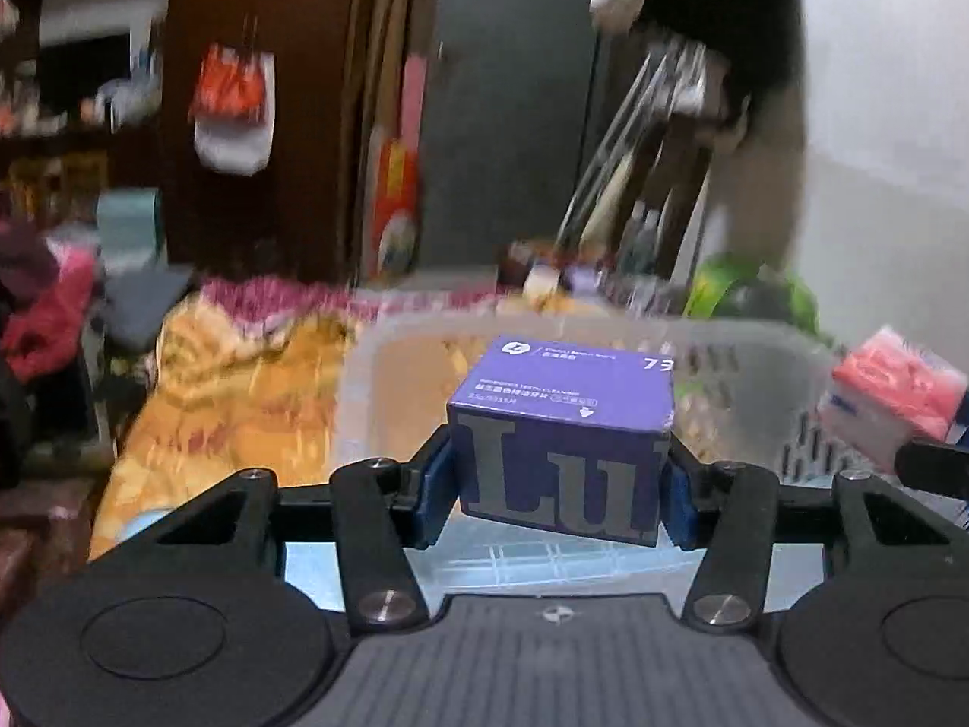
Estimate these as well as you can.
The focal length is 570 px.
If each half of the frame held a separate inventory, which half's inventory, left or right, would be missing the translucent slotted plastic basket at [748, 382]?

left

Is the translucent slotted plastic basket at [748, 382] closer to the image's left edge than to its right edge?

no

